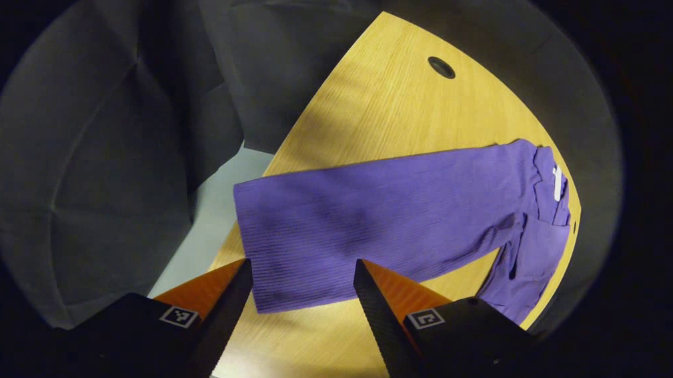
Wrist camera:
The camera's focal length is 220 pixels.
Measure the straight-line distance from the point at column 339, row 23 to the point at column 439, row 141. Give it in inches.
17.0
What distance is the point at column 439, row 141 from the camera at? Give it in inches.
9.4
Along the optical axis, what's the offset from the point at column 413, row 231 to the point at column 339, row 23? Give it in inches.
7.0
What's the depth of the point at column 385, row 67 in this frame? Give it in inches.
9.7
